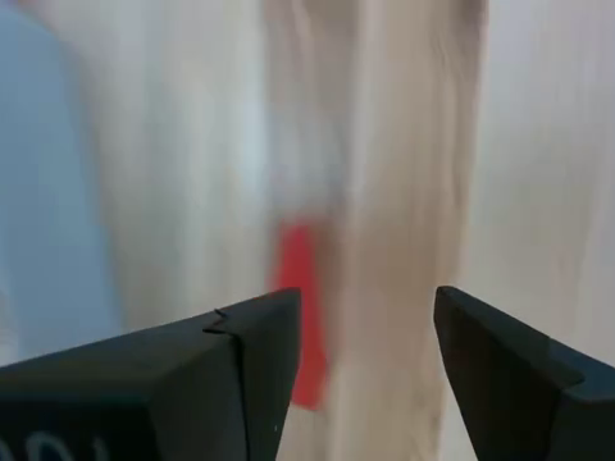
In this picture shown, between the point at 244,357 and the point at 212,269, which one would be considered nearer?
the point at 244,357

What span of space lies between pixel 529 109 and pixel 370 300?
90mm

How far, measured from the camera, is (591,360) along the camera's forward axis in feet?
0.209

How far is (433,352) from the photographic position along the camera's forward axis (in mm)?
158

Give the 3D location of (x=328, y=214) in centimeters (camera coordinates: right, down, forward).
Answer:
(0.8, -0.6, 16.0)

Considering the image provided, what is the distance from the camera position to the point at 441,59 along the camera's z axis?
146 millimetres

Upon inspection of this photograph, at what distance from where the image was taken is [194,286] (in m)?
0.175

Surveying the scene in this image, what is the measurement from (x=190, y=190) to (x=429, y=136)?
9.6 cm

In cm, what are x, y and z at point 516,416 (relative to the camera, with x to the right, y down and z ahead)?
(3.5, 3.1, 6.6)

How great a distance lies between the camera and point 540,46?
139 mm

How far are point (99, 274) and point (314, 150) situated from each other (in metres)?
0.103

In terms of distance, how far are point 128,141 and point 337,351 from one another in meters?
0.121

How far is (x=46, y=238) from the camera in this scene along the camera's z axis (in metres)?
0.177

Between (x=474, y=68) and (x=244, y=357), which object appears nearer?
(x=244, y=357)

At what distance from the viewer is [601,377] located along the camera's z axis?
58 mm

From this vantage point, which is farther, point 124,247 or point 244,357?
point 124,247

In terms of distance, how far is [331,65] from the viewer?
154mm
